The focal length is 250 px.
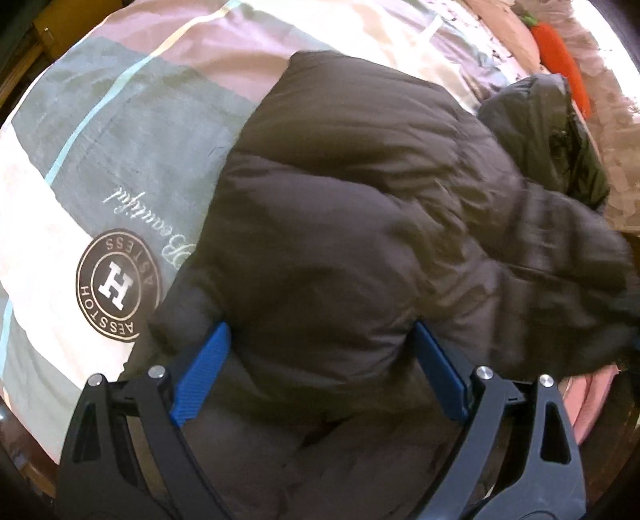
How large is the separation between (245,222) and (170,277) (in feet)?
0.305

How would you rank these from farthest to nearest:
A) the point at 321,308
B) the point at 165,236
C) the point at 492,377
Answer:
the point at 165,236 → the point at 321,308 → the point at 492,377

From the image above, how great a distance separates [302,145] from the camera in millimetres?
105

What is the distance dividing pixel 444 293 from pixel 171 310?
0.135 metres

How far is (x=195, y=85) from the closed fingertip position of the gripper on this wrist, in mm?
216

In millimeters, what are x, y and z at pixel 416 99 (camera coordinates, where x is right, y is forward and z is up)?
(58, 112, 92)

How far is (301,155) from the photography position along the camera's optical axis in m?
0.106

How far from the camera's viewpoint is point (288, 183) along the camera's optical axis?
103 mm

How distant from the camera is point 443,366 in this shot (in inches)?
3.09

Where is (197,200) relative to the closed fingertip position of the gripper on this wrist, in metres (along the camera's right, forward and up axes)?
(-0.086, 0.031, 0.077)

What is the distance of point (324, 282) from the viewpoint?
9.8 centimetres

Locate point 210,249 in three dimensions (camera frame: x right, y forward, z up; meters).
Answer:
(-0.052, 0.114, 0.005)

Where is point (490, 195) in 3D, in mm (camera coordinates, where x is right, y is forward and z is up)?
(104, 118, 38)

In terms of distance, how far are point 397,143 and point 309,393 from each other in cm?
12.4

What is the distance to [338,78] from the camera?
11.2 centimetres

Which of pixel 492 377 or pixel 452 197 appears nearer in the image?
pixel 492 377

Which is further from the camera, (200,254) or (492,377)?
(200,254)

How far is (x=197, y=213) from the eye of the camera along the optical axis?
0.530 feet

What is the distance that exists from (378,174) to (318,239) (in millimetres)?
41

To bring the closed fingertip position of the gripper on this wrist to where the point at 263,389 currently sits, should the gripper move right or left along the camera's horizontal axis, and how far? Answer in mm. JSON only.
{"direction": "left", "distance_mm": 26}

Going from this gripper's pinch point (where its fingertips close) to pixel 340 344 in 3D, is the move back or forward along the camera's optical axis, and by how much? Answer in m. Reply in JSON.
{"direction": "back", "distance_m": 0.031}

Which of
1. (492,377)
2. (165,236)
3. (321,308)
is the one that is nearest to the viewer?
(492,377)

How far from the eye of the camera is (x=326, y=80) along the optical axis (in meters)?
0.113

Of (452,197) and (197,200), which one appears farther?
(197,200)

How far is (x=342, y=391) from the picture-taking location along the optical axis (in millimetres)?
101

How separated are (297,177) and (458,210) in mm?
85

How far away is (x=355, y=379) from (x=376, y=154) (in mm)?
101
